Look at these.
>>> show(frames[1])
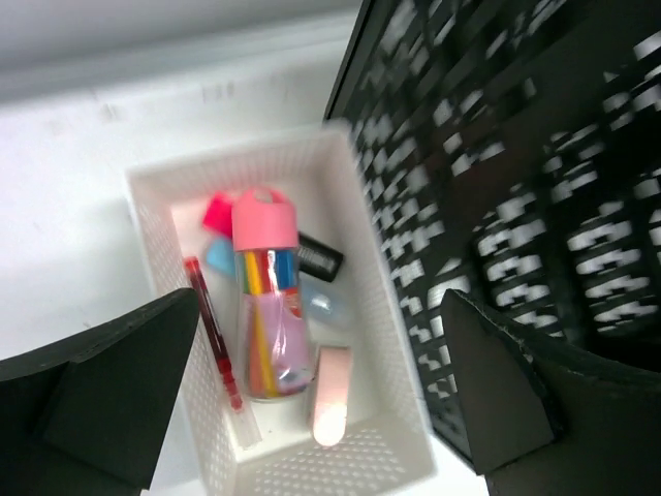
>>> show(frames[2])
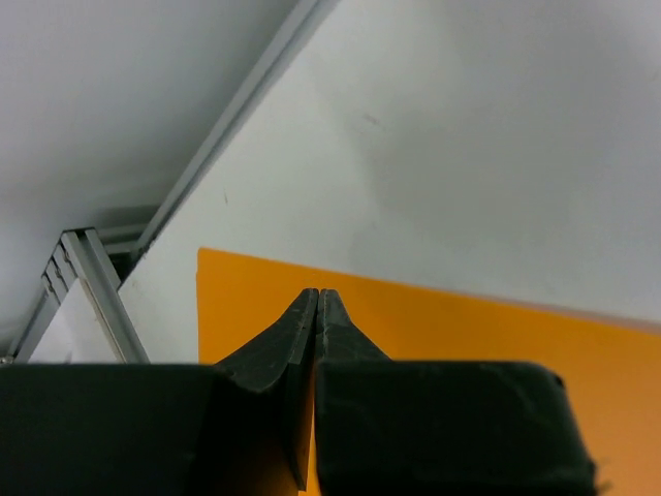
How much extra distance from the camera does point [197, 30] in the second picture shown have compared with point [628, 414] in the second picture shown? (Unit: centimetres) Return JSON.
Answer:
{"estimate_cm": 14.3}
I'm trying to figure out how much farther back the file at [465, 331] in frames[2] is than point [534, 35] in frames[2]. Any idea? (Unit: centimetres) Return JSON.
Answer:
{"estimate_cm": 2.8}
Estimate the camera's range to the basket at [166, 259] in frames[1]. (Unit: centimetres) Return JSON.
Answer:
{"estimate_cm": 25.6}
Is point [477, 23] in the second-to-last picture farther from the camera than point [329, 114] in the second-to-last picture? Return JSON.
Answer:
{"estimate": false}
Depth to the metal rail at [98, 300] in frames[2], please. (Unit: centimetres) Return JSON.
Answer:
{"estimate_cm": 36.0}
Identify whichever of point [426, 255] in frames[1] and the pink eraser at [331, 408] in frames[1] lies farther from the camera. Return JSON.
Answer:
{"estimate": "pink eraser at [331, 408] in frames[1]"}
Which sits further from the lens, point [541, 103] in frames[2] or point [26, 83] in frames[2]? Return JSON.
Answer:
{"estimate": "point [26, 83] in frames[2]"}
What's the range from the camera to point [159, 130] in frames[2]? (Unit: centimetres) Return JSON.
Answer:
{"estimate_cm": 34.9}
